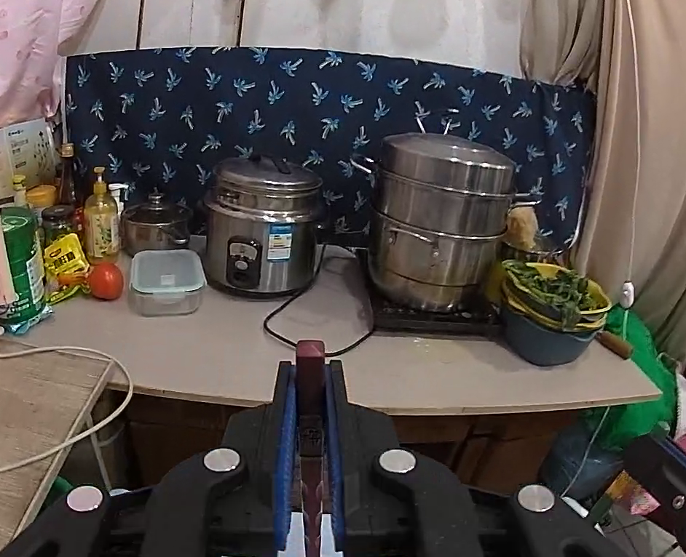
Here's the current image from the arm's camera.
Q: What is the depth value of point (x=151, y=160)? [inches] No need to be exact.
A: 43 in
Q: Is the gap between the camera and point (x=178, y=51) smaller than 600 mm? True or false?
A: False
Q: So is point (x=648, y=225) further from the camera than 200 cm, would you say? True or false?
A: False
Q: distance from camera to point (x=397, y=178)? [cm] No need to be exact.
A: 83 cm
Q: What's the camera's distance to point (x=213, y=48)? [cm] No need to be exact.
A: 96 cm
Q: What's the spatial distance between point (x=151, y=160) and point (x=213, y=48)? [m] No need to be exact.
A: 0.35 m
